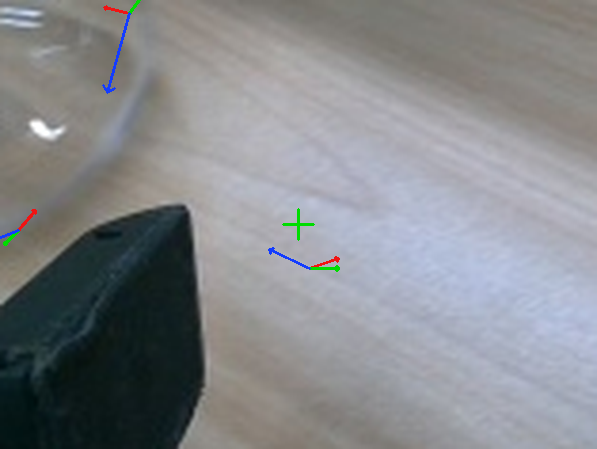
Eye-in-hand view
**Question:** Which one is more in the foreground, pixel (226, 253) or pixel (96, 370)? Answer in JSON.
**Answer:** {"result": "pixel (96, 370)"}

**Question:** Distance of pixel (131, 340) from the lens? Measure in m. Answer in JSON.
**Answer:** {"result_m": 0.080}

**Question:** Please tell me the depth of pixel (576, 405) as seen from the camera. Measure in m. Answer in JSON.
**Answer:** {"result_m": 0.111}

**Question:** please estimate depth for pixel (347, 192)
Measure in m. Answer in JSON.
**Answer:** {"result_m": 0.138}

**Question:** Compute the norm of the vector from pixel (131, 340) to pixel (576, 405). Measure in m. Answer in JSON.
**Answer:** {"result_m": 0.064}

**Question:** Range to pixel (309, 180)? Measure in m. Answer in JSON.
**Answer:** {"result_m": 0.141}

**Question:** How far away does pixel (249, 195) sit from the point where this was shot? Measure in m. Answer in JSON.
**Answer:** {"result_m": 0.142}

